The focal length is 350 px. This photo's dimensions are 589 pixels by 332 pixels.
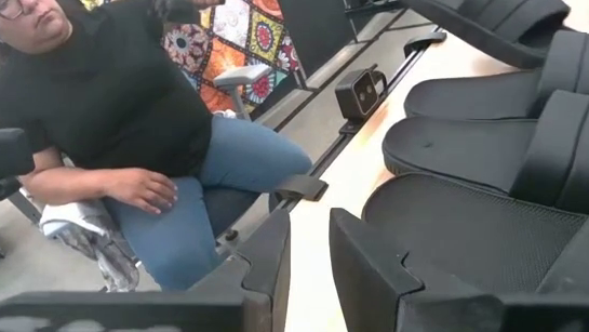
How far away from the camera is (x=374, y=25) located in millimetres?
3137

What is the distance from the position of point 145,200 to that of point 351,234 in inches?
23.57

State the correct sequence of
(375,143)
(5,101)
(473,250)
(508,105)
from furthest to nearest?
(5,101), (375,143), (508,105), (473,250)

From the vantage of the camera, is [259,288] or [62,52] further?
[62,52]

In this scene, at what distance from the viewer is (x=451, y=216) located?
0.240 metres

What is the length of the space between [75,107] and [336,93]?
0.496m

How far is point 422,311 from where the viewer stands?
54mm

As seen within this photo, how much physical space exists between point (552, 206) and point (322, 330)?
6.58 inches

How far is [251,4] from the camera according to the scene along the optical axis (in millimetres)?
2165

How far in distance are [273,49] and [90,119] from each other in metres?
1.886

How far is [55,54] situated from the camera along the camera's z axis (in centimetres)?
60.2

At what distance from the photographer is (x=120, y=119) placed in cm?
65.4

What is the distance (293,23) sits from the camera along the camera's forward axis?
8.037 feet

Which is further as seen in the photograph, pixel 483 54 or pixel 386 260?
pixel 483 54

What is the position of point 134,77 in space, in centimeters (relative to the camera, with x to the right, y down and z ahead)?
(-30.8, -17.0, 65.0)

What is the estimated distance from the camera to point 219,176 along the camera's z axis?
0.751 m

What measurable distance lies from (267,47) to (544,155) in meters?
2.263

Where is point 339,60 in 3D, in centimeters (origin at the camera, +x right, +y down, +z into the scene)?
(35.6, -84.1, 278.4)

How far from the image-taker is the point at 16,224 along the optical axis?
2601 millimetres

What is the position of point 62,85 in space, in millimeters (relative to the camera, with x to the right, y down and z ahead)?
(-427, -147, 612)

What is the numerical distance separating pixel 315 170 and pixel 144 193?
1.209 feet

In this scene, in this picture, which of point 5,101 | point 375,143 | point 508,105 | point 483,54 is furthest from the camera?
point 5,101

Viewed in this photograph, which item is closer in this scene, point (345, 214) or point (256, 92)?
point (345, 214)
